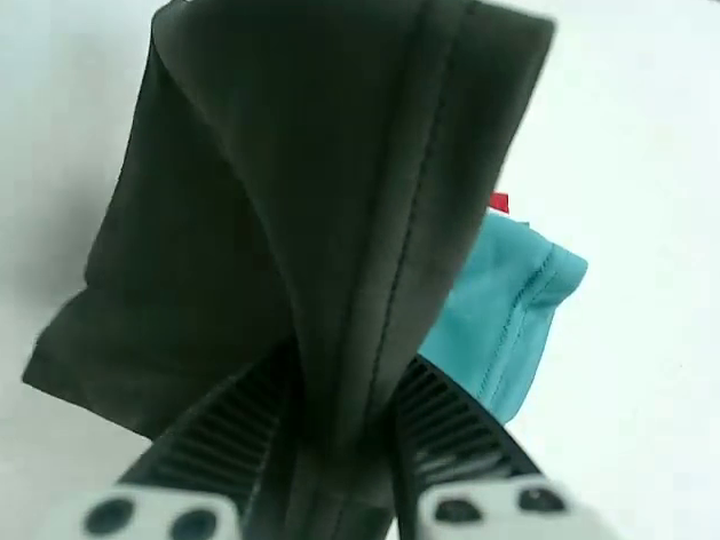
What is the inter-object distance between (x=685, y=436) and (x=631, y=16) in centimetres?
30.0

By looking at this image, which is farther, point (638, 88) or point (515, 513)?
point (638, 88)

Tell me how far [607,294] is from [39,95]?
0.357 meters

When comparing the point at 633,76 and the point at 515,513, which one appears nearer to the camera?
the point at 515,513

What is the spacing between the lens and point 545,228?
0.335 meters

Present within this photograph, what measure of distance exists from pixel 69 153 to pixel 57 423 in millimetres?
140

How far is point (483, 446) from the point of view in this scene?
0.090 metres

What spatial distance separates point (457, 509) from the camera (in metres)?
0.076

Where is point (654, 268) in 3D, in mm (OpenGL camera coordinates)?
(202, 1, -350)

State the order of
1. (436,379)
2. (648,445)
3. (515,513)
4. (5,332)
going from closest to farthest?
(515,513) → (436,379) → (5,332) → (648,445)

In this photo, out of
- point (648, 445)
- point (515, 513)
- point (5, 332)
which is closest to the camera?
point (515, 513)

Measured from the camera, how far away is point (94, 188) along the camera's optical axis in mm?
280

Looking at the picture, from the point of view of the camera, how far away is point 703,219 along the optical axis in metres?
0.364

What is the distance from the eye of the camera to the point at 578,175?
34.6 cm

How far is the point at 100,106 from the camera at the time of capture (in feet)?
0.937

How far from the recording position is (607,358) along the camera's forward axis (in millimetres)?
334

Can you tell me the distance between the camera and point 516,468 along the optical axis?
0.084m

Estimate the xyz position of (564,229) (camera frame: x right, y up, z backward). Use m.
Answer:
(0.135, 0.027, -0.338)

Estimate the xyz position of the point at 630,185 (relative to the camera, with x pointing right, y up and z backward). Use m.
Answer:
(0.187, 0.058, -0.354)

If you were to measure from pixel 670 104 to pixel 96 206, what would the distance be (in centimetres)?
38.6

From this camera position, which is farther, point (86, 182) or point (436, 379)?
point (86, 182)

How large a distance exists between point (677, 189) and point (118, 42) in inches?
14.66

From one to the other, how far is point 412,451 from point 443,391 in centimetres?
1.9
